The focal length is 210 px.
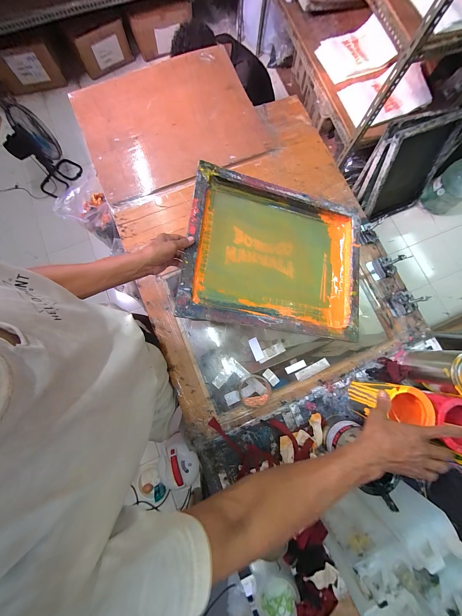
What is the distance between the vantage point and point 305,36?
1335mm

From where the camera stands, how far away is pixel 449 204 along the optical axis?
140.8 centimetres

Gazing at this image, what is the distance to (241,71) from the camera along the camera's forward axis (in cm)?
107.5

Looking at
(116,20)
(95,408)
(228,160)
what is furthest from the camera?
(116,20)

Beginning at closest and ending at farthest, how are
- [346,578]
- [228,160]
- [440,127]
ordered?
[346,578] → [228,160] → [440,127]

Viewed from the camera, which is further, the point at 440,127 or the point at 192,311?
the point at 440,127

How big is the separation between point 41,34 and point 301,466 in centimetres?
239.6

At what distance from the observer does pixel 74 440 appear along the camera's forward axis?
208 millimetres

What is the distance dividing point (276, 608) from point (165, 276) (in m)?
0.845

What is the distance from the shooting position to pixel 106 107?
2.295 feet

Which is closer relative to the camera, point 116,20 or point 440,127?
point 440,127

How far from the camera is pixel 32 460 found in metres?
0.171

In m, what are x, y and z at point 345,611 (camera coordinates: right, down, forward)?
(0.257, 0.685, 0.491)

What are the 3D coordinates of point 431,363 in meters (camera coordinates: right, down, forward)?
(0.505, 0.142, 0.548)

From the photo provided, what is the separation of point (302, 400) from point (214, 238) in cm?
50.0

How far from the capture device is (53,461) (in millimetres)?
186

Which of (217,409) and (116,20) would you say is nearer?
(217,409)

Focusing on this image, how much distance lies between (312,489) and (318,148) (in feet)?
3.089

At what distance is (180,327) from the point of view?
0.618m

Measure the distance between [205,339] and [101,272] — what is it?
1.033 feet

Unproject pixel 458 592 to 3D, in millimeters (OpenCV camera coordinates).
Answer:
(376, 471, 361)

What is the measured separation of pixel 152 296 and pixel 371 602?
0.741 metres

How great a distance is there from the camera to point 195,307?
0.499 m
